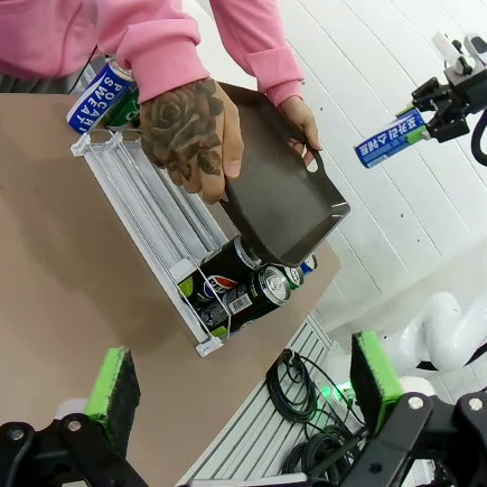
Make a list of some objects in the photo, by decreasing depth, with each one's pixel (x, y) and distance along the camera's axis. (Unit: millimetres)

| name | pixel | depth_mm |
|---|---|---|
| white wire rack | [172, 228] | 666 |
| black soda can | [222, 271] | 540 |
| black soda can | [267, 289] | 524 |

